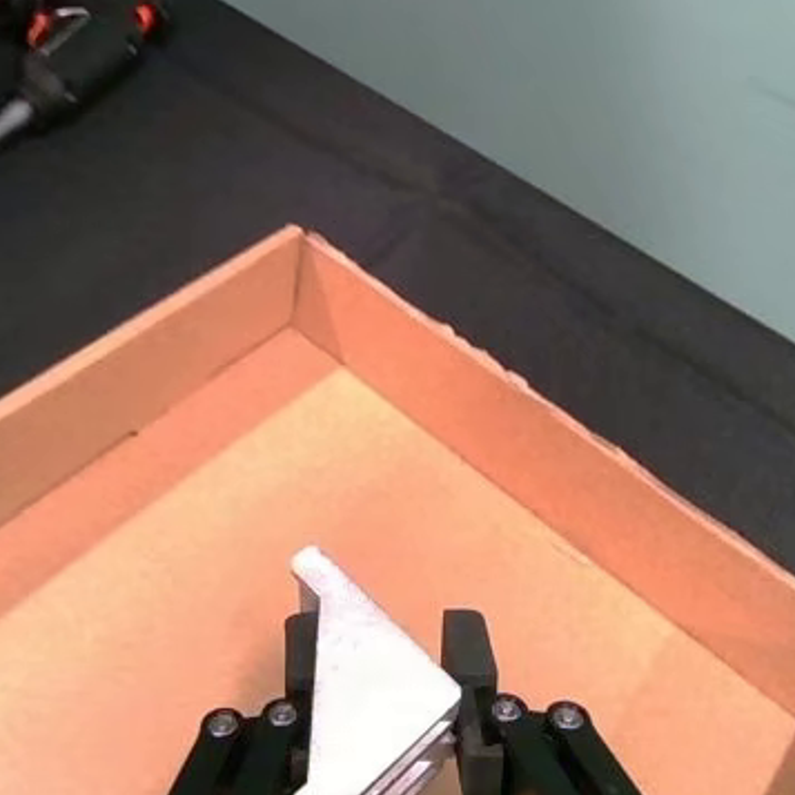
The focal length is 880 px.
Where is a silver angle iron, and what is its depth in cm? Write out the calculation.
Pixel: (361, 675)
Edge pixels: (313, 695), (457, 709)
Size in pixels = √((457 - 313)² + (709 - 695)²) = 145 px
Physical size ≈ 2.2 cm
Depth = focal length · physical size / size in pixels = 880 · 2.2 / 145 = 13.4 cm
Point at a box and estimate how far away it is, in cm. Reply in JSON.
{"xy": [54, 448], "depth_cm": 22.8}
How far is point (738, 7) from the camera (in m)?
0.519
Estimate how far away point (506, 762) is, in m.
0.132
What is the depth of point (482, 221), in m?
0.337
